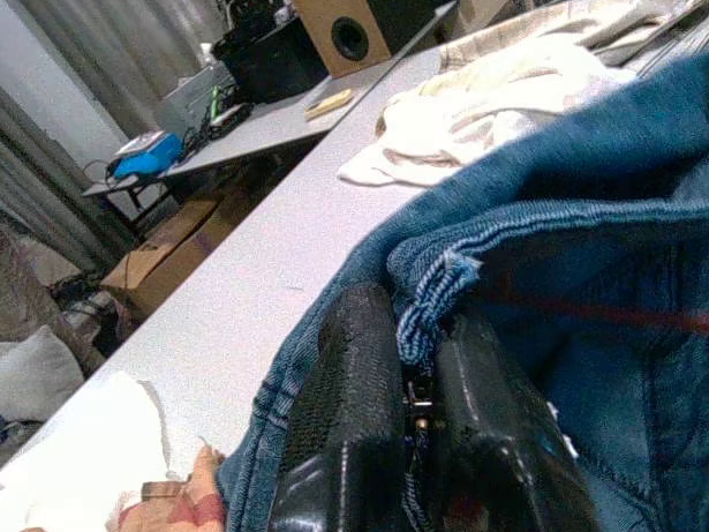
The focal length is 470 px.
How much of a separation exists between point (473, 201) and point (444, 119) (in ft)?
1.76

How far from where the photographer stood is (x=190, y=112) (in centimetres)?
144.5

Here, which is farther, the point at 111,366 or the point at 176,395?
the point at 111,366

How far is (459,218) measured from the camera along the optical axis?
106 mm

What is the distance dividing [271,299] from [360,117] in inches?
19.53

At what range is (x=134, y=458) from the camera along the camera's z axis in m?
0.41

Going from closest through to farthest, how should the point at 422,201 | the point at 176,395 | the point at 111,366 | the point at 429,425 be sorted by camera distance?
the point at 429,425 < the point at 422,201 < the point at 176,395 < the point at 111,366

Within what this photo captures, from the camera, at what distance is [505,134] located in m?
0.47

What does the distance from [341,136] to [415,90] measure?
0.20 metres

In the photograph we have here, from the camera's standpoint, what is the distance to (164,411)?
48.5cm

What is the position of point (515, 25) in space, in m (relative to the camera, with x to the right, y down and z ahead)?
(0.257, -0.381, 0.736)

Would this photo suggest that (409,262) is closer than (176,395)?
Yes

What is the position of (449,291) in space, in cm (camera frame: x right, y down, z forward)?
(1.5, 0.4, 7.2)

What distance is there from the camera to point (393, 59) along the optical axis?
3.645 ft

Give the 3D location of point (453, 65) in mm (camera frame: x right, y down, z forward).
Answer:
(161, -325, 755)

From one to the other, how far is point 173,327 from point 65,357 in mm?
675

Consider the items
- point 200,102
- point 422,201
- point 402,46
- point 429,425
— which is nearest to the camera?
point 429,425

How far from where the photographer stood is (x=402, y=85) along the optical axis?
92.9cm

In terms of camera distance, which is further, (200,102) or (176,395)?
(200,102)

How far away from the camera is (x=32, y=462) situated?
1.609 ft

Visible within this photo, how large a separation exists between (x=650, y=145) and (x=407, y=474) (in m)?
0.11

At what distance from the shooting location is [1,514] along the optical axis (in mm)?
438

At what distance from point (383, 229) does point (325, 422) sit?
59 millimetres
